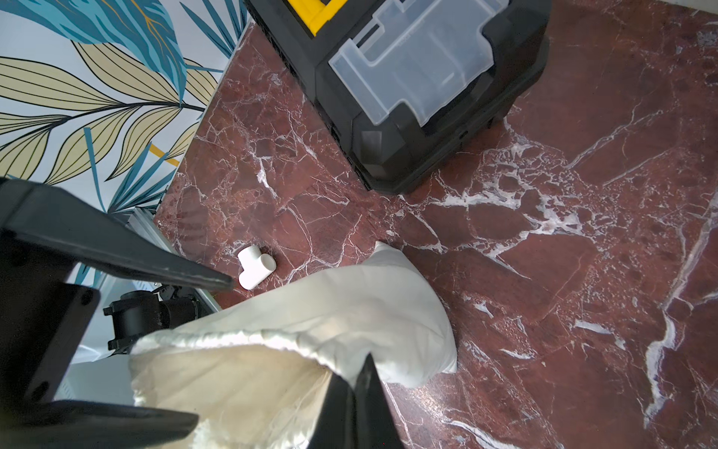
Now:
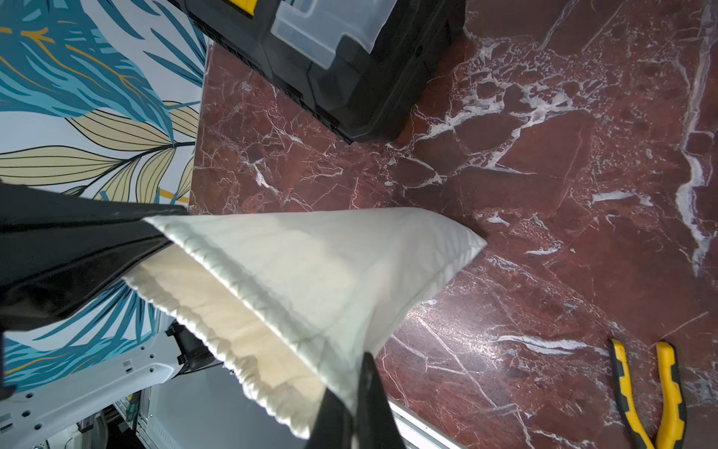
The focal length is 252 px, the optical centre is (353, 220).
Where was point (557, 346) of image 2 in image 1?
[504, 448]
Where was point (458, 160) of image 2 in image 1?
[463, 238]
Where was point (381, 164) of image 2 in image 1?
[388, 212]
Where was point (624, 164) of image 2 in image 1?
[611, 302]
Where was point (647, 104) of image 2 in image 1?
[645, 257]
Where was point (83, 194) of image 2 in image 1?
[64, 125]
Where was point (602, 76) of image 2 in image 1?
[614, 216]
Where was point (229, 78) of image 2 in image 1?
[261, 63]
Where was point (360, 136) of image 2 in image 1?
[382, 189]
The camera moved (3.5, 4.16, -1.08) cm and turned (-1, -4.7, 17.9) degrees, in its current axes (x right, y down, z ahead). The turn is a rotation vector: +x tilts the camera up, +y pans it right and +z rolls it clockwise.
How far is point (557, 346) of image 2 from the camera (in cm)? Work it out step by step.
In image 1: (504, 448)
Lens distortion: small, but non-square pixels can throw off triangulation
Depth ≈ 31.2 cm
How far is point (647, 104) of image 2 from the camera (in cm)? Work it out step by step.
In image 1: (645, 257)
Lens distortion: small, but non-square pixels can throw off triangulation
Depth ≈ 26.6 cm
